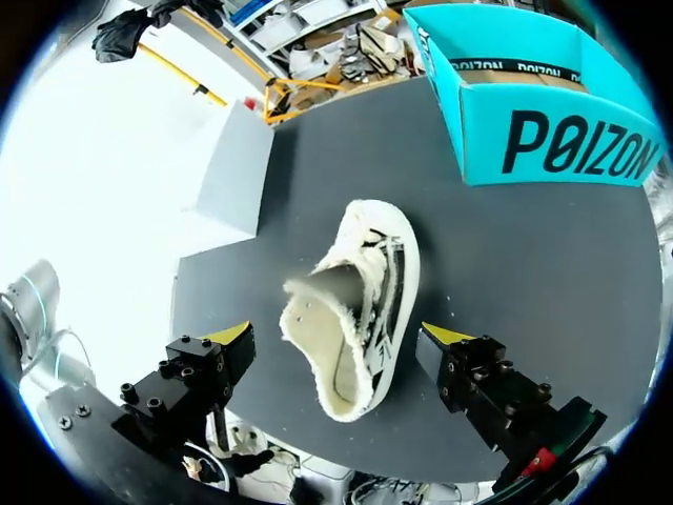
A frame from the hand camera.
**Distance of the shoe near (358,305) from the lens?**
169 millimetres

**Does the white box near (237,174) sit beyond the 800 millimetres mark from the camera? Return a boolean.**
false

**So how far away from us is the point at (283,262) in this picture?**
359 millimetres

**Say the depth of the point at (346,148).**
358 millimetres

**i need the depth for the point at (284,229)**
377 millimetres

**I'm trying to tell which is farther from the camera, the point at (301,410) or the point at (303,93).**
the point at (303,93)

**Checking: how far is the point at (455,258) from my camera right now?**
234 millimetres

**How far does the point at (379,234) lie from the point of view of this shot?**
227 millimetres

